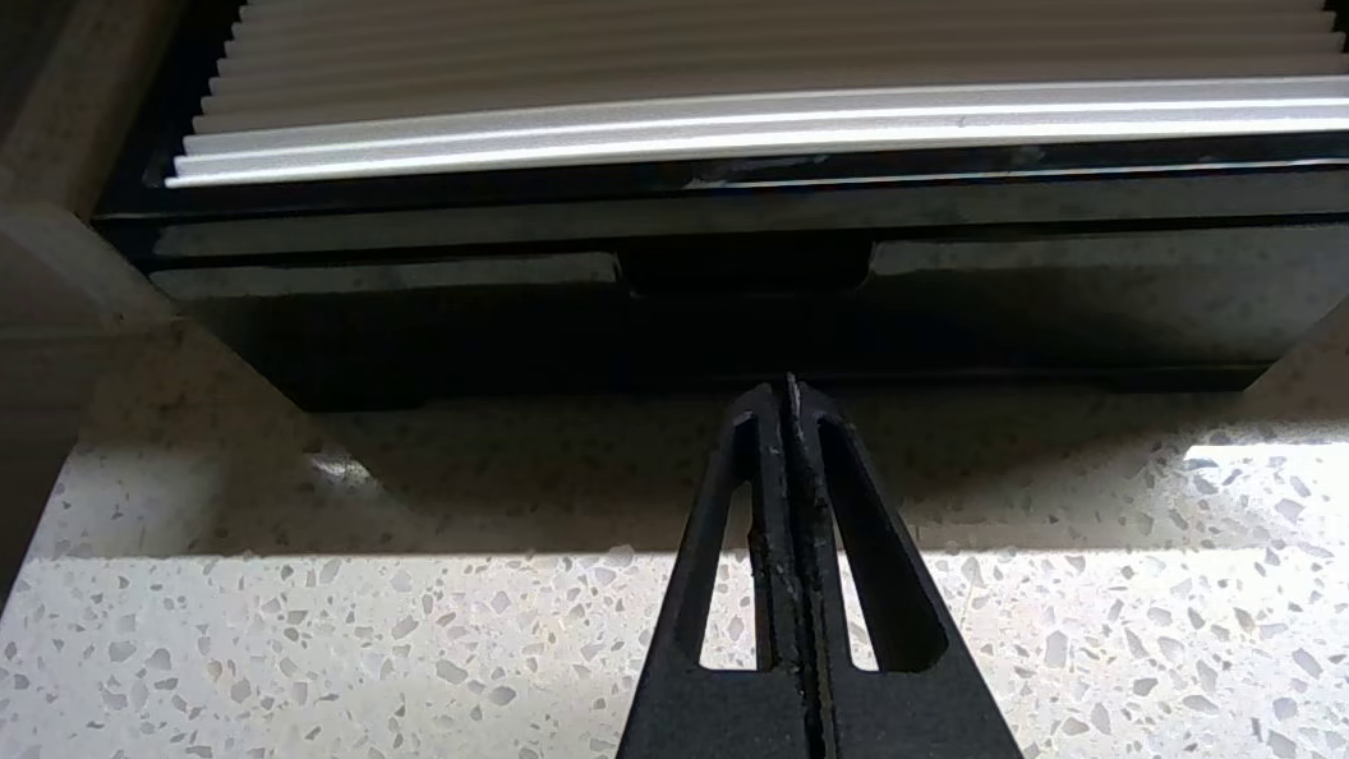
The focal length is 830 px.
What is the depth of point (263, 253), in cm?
14.7
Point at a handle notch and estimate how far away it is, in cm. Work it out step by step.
Position in the image: (744, 262)
Opposite edges: (620, 269), (869, 261)
Size in pixels = √((869 - 620)² + (269 - 261)²) = 249 px
Physical size ≈ 4.5 cm
Depth = focal length · physical size / size in pixels = 830 · 4.5 / 249 = 15.0 cm
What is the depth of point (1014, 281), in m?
0.15
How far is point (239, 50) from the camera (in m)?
0.15
